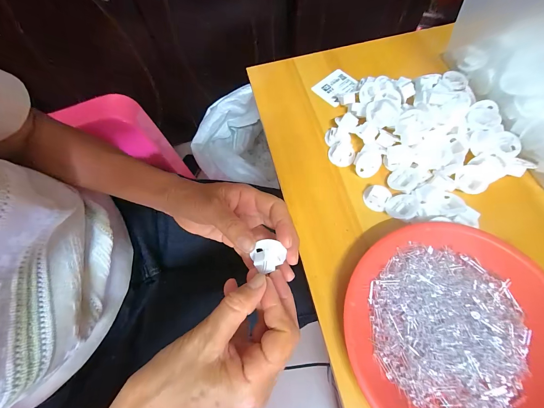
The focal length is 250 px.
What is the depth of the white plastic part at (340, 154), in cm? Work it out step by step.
Edges: (327, 154), (355, 154)
True span ≈ 3.4 cm
Span in the image = 355 - 327 = 28 px
Distance = focal length · true span / span in the image = 250 · 3.4 / 28 = 30.4 cm
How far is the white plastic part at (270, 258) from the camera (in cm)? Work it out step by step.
Edges: (249, 255), (286, 255)
True span ≈ 3.3 cm
Span in the image = 286 - 249 = 37 px
Distance = focal length · true span / span in the image = 250 · 3.3 / 37 = 22.3 cm
